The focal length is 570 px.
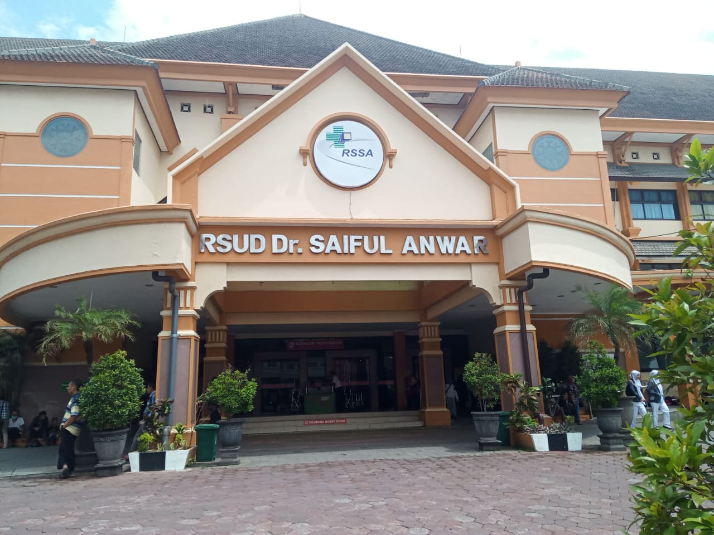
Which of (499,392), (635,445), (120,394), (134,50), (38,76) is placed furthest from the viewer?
(134,50)

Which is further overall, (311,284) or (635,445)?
(311,284)

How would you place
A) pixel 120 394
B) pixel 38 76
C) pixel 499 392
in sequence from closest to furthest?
pixel 120 394 → pixel 499 392 → pixel 38 76

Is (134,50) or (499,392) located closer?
(499,392)

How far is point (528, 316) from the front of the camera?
12992mm

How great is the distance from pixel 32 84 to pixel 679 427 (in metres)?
19.6

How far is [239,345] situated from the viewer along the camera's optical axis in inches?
840

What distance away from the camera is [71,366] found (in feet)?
55.8

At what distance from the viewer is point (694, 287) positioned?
347cm

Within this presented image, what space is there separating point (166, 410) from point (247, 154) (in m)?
5.94

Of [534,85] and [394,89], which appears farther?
[534,85]

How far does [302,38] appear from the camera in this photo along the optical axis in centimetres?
2502

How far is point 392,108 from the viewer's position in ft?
46.3

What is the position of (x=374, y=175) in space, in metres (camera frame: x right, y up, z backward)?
(0.40, 2.18, -13.50)

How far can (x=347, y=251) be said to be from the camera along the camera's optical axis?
12.7 meters

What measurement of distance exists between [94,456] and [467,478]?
22.0 feet

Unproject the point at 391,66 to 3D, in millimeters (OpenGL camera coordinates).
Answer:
(1345, 7908, -22406)

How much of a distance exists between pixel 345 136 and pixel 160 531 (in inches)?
385

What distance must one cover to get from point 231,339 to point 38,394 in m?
6.34

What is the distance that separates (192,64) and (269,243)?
1081cm

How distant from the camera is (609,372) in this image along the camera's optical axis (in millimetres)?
12000

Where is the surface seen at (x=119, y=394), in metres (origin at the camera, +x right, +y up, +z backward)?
(-4.18, -2.24, -10.06)

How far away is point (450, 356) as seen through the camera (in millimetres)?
23406
